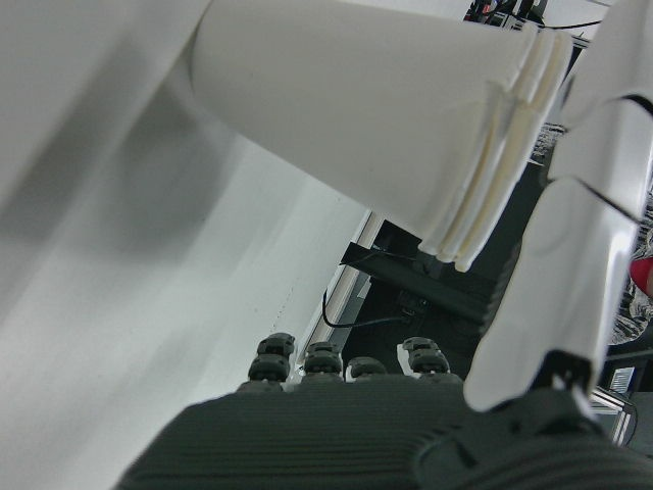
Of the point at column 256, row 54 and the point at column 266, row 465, the point at column 266, row 465 is higher.
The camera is 11.0 cm above the table.
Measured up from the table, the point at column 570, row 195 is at 12.4 cm.
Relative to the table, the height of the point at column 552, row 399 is 13.3 cm.
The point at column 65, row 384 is 0.0 cm above the table.
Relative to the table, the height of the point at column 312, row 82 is 5.1 cm.
